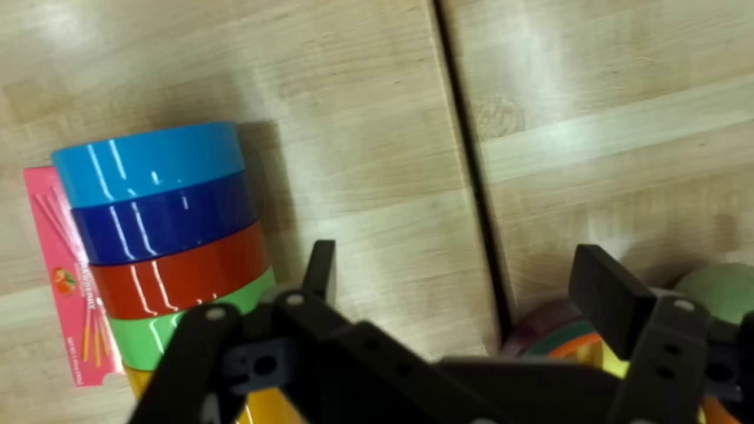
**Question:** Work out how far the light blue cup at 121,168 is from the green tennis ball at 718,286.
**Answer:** 30.9 centimeters

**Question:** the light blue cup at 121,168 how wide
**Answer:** 2.6 centimeters

